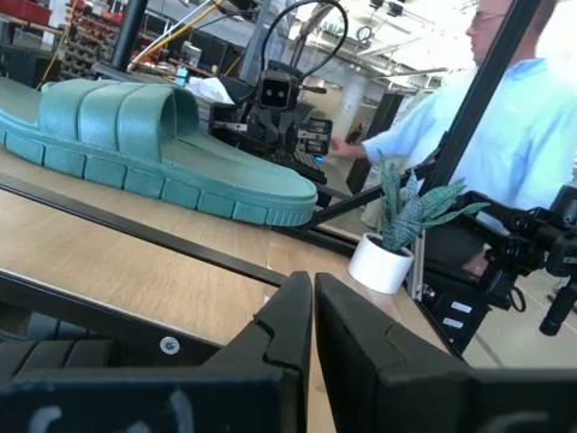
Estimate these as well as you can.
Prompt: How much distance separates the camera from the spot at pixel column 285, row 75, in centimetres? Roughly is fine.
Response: 57

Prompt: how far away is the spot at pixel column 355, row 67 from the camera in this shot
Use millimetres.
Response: 4130

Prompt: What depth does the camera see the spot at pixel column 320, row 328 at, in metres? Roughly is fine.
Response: 0.09

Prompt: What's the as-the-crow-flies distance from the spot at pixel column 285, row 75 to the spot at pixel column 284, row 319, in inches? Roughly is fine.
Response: 22

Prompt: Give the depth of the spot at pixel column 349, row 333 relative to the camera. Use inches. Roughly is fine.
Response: 3

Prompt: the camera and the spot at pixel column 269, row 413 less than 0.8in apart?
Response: No

